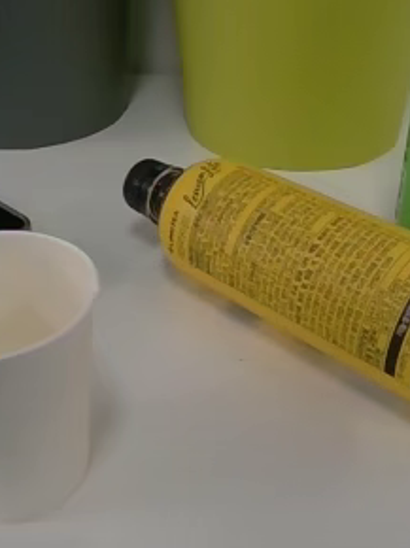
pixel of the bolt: not visible
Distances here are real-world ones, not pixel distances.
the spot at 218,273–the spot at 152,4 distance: 33.6 cm
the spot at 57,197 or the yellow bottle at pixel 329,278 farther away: the spot at 57,197
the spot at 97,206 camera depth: 45.0 cm
